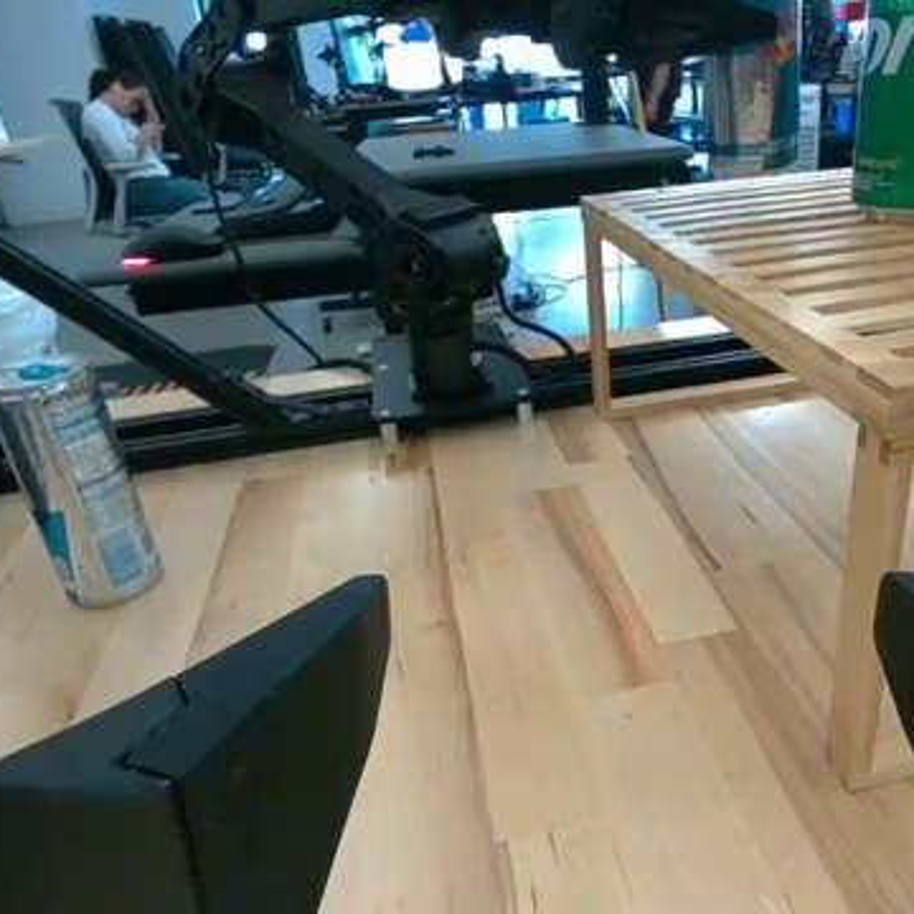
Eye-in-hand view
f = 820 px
The longest measurement of the silver can at pixel 44,394 is around 0.137 m.
The range from the camera to the silver can at pixel 44,394 is 0.408 m.
